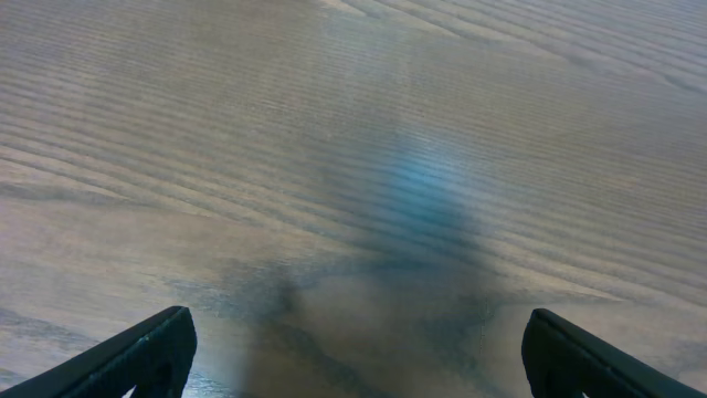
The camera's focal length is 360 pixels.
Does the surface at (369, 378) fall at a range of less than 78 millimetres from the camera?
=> No
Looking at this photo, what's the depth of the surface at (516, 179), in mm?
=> Roughly 219 millimetres
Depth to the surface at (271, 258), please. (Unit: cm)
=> Roughly 18.0 centimetres
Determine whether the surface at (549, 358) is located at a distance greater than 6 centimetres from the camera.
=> Yes
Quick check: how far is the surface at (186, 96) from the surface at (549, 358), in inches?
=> Roughly 8.8 inches
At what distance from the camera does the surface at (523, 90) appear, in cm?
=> Roughly 25.5 centimetres
